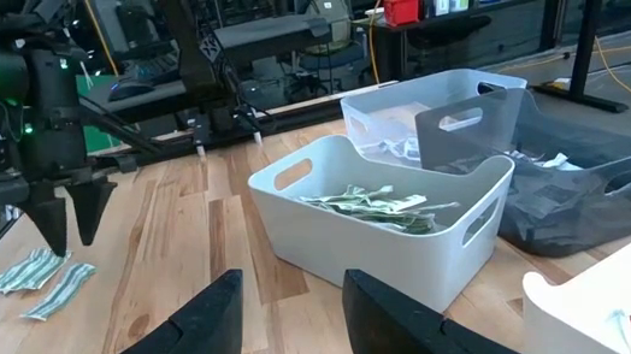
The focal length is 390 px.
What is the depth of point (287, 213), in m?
0.336
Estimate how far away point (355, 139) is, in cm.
56.6
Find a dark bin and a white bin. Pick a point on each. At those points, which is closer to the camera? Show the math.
Dark bin: pixel (571, 211), depth ≈ 31.4 cm
White bin: pixel (429, 264), depth ≈ 26.1 cm
Comparison: 26.1 < 31.4
Closer: white bin
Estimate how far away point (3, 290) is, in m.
0.449
